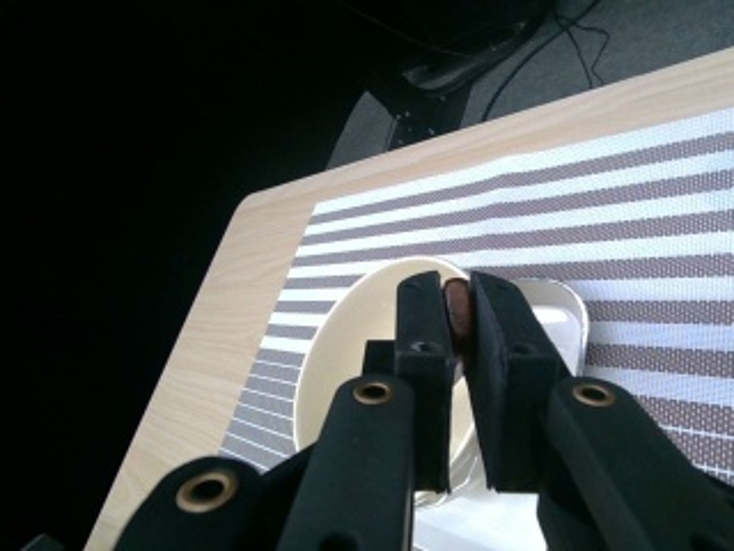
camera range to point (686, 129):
25 cm.
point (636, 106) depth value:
28 cm.
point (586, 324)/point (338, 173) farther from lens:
Point (338, 173).
